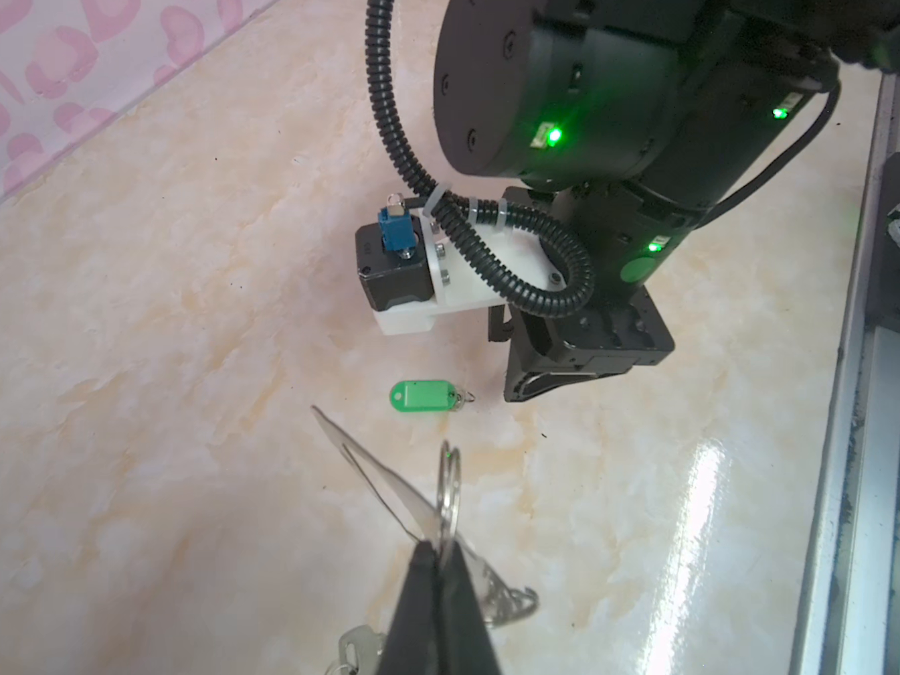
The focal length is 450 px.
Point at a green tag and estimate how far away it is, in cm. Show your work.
Position in the image: (425, 394)
Edges: (389, 397), (470, 394)
Apparent size = √((470 - 389)² + (397 - 394)²) = 81 px
Real size ≈ 5.9 cm
Distance from the camera = focal length × real size / apparent size = 450 × 5.9 / 81 = 32.8 cm
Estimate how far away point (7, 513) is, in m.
0.298
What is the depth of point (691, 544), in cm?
28.1
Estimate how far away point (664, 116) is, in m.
0.132
